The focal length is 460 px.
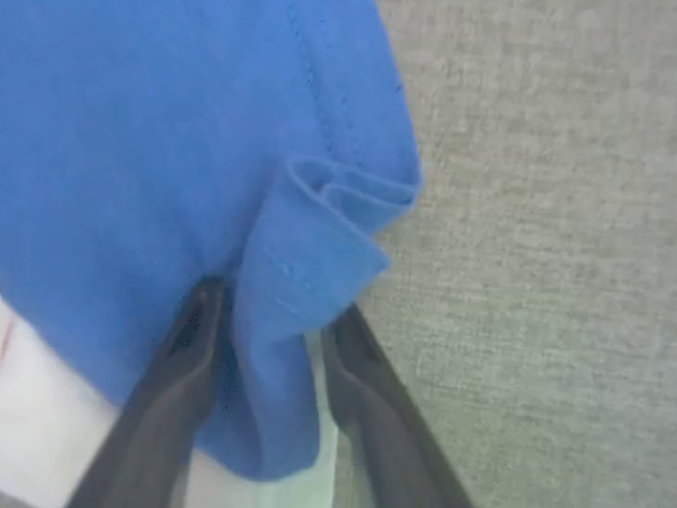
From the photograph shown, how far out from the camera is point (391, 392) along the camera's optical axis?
2.85 inches

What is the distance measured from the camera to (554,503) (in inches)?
4.24

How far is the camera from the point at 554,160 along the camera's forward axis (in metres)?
0.096

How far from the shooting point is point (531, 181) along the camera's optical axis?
97 millimetres

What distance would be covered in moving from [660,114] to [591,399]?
0.186ft

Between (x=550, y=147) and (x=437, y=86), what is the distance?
2.4 centimetres

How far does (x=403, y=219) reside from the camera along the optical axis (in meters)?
0.099

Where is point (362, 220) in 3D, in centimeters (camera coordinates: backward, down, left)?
(-9.0, -0.6, -0.5)

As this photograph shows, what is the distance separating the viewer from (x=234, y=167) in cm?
9.3

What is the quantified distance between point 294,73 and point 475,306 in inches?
2.37

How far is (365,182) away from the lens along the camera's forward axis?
3.54 inches

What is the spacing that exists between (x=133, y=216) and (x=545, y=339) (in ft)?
0.293

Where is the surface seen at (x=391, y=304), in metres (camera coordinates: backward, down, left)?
(-0.103, 0.011, -0.011)

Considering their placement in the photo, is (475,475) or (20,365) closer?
(20,365)

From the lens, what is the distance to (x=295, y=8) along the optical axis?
89 millimetres

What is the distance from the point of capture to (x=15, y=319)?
91 mm

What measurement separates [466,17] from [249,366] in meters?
0.079

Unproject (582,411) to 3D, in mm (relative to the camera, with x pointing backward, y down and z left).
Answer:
(-103, 32, -49)

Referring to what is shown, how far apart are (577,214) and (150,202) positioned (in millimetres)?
86
